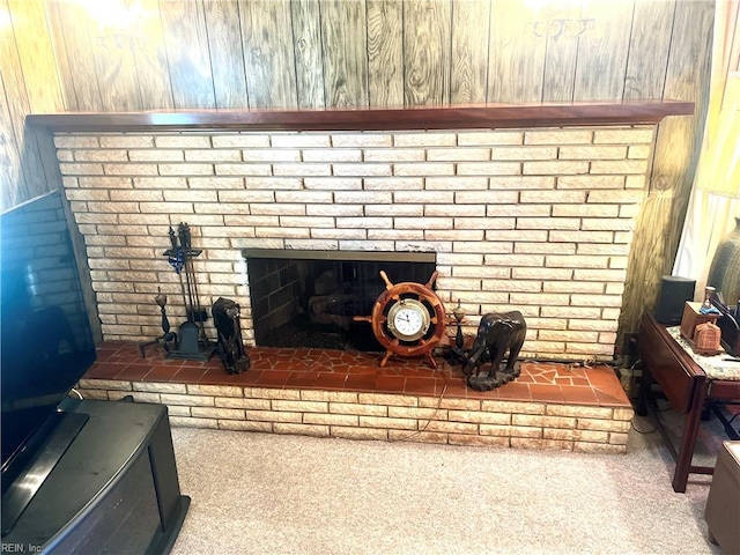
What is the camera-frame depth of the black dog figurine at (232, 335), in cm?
263.0
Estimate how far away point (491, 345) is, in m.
2.455
